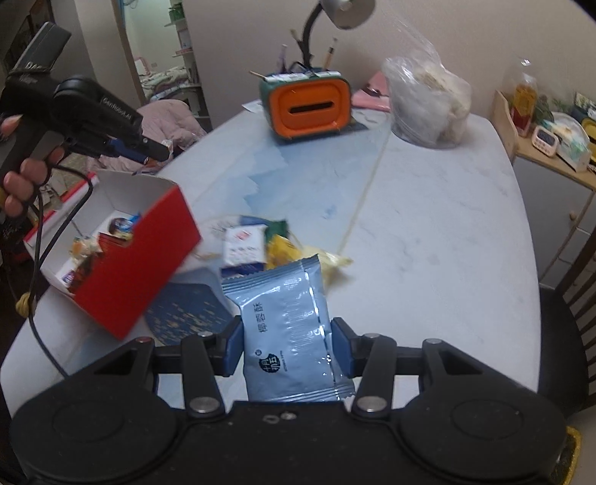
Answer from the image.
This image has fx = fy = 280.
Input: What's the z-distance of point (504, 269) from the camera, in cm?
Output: Roughly 32.9 centimeters.
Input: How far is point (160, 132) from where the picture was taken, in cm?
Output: I'd say 98.9 centimeters.
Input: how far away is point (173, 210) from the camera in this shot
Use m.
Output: It's roughly 0.351 meters from the lens.
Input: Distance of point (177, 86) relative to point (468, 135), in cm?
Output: Around 346.6 centimeters, point to point.
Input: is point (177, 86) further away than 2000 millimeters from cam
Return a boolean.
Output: True
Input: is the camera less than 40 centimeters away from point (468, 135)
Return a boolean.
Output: False
